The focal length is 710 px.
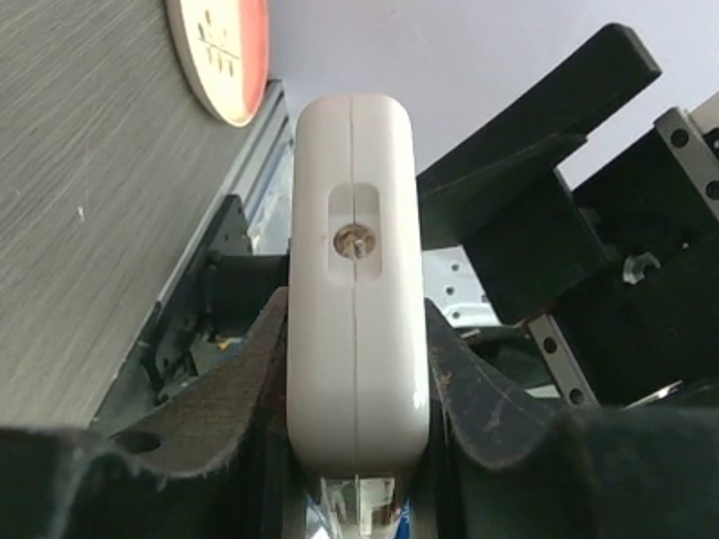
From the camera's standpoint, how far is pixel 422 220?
234 mm

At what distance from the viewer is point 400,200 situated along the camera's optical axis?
0.296 feet

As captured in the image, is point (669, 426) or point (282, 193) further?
point (282, 193)

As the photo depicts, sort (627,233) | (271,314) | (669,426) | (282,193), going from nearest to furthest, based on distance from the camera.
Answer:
1. (669,426)
2. (271,314)
3. (627,233)
4. (282,193)

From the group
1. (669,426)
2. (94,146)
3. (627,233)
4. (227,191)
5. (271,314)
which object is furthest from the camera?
(227,191)

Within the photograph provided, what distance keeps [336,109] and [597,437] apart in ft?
0.216

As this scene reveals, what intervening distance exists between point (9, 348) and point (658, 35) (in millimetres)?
628

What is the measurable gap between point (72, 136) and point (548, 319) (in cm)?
26.5

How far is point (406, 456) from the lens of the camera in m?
0.081

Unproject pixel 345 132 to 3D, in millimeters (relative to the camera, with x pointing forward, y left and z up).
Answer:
(94, 2, 18)

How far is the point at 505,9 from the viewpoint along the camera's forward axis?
2.220ft

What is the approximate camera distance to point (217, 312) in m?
0.518

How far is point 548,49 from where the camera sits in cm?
69.6

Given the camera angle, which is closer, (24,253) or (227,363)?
(227,363)

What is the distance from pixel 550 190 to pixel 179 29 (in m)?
0.338

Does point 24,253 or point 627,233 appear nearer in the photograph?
point 627,233

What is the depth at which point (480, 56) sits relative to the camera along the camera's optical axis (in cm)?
71.1

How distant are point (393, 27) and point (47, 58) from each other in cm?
42.7

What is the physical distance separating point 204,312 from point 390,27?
14.30 inches

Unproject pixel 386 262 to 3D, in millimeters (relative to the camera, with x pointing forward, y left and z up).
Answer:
(86, -3, 1)

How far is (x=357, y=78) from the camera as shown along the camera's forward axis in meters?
0.747

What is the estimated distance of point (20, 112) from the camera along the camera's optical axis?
0.330 meters

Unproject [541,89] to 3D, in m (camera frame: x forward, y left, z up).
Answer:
(0.221, -0.058, 0.057)
